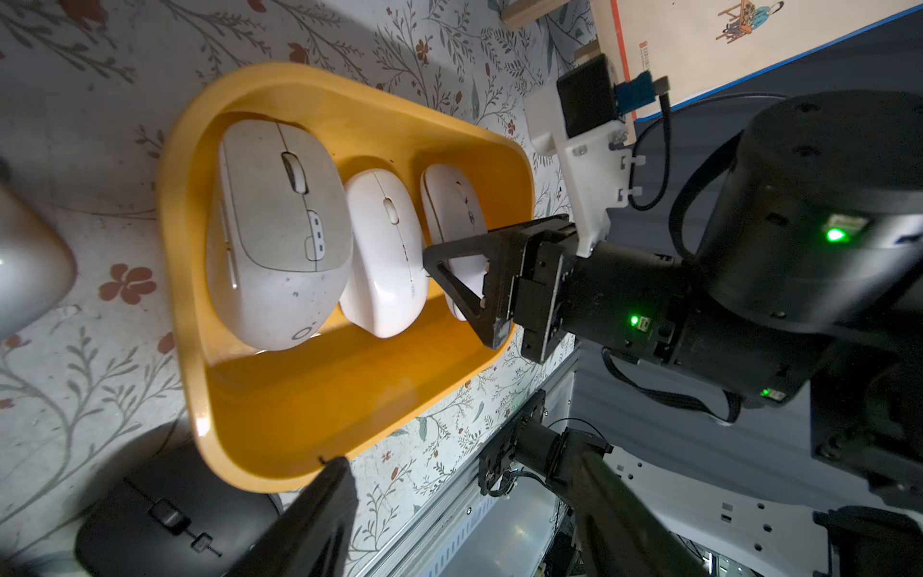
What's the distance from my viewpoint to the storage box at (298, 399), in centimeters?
17.7
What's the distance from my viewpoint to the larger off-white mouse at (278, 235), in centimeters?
13.5
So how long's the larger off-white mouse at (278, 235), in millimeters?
100
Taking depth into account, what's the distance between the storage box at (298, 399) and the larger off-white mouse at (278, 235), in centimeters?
8.9
